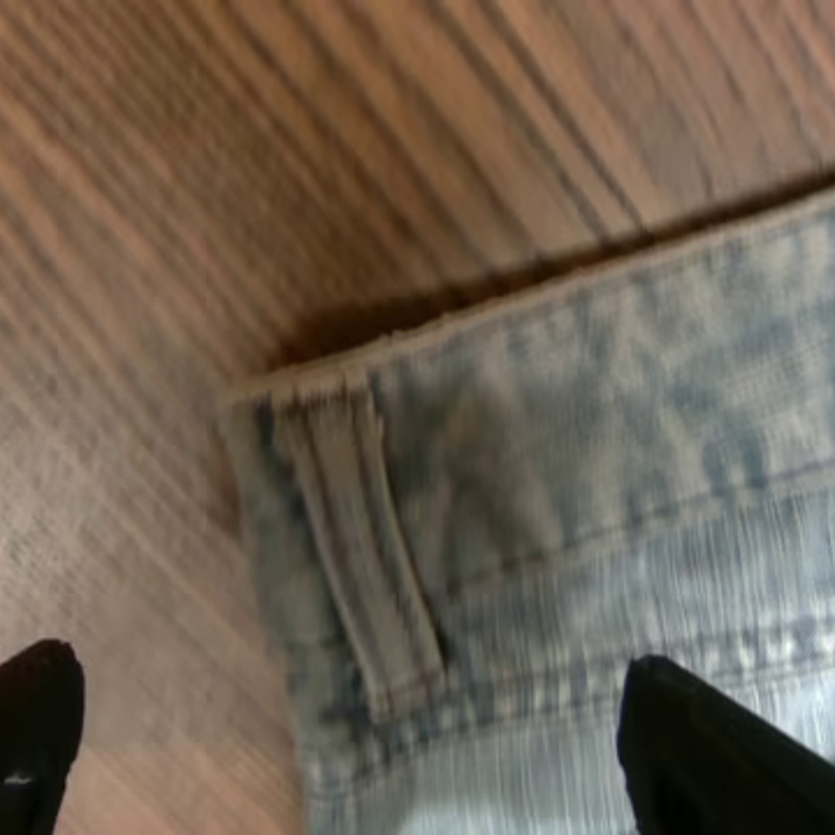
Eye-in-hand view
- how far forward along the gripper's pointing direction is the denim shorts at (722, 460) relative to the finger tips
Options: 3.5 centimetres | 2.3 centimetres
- 3.5 centimetres
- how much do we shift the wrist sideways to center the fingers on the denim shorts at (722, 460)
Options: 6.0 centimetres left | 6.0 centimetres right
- 6.0 centimetres right
